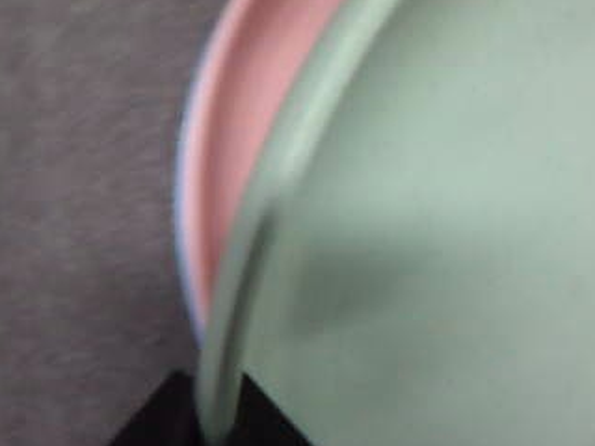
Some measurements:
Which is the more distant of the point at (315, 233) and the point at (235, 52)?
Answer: point at (235, 52)
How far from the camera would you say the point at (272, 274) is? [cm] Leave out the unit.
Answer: 12.0
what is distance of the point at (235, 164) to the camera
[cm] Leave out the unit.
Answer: 21.5
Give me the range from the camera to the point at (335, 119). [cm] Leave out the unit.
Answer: 11.7
